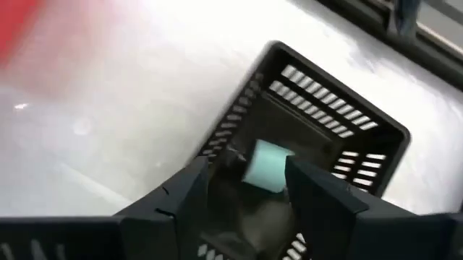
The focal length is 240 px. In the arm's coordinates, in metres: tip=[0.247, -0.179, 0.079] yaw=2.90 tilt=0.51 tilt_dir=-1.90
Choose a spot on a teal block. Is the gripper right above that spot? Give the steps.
Teal block: pixel (267, 165)
Where the gripper would land: (238, 167)
Gap right in the picture ≈ 0.019 m
Gap up in the picture ≈ 0.002 m
Picture right, in the arm's axes = (cos(yaw), sin(yaw)) = (cos(2.90), sin(2.90)) = (-0.971, 0.239)
Picture up, in the arm's axes = (-sin(yaw), cos(yaw)) = (-0.239, -0.971)
Move = gap right × picture right + gap up × picture up = 0.019 × (-0.971, 0.239) + 0.002 × (-0.239, -0.971) = (-0.019, 0.003) m
Target = tip + move = (0.247, -0.179) + (-0.019, 0.003) = (0.228, -0.176) m
Length of the move = √((-0.019)² + 0.003²) = 0.019 m
Lined up (within 0.02 m)? 0.019 < 0.02, so yes
